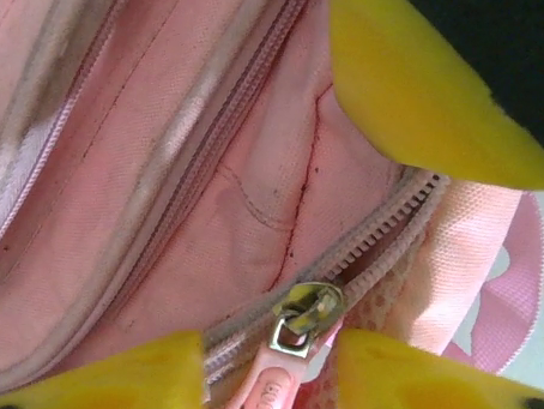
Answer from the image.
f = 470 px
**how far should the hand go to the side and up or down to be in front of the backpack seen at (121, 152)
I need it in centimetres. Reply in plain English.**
Adjust 3.8 cm left and 2.4 cm up.

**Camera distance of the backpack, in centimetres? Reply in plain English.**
About 12.1 cm from the camera.

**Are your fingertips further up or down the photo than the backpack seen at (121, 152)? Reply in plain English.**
The fingertips are further down in the photo.

